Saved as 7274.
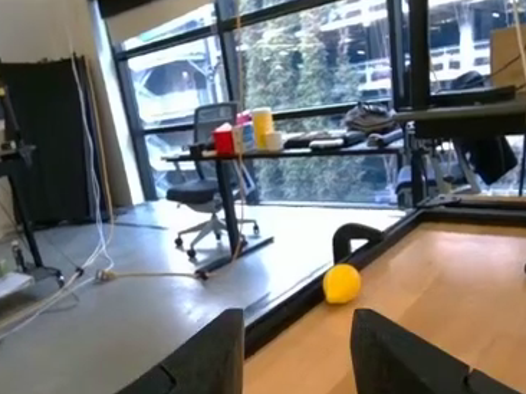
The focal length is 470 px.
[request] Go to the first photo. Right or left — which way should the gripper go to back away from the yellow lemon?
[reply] left
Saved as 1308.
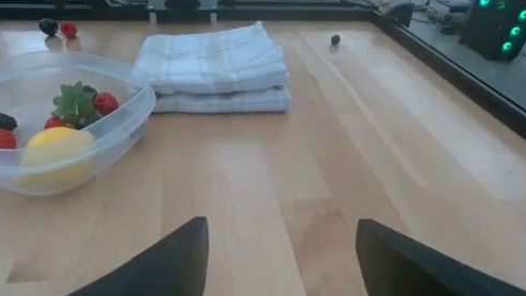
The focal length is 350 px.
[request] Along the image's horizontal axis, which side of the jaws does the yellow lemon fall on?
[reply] left
